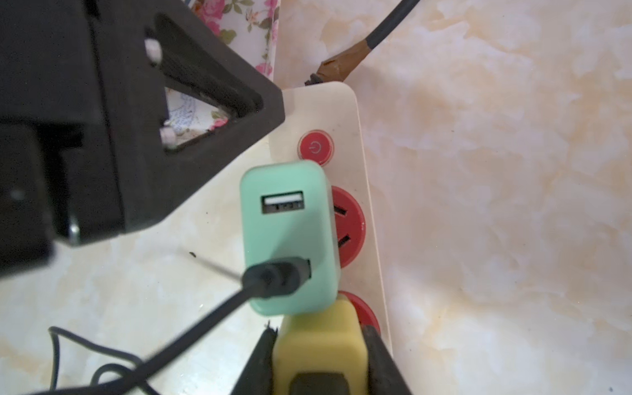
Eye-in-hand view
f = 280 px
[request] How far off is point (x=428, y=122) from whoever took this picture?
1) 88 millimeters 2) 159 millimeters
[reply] 2
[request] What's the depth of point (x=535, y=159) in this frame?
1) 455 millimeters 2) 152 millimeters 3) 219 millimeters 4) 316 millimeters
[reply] 2
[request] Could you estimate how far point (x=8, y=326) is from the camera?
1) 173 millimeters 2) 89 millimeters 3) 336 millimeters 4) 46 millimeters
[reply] 1
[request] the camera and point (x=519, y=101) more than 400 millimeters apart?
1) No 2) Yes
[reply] 1
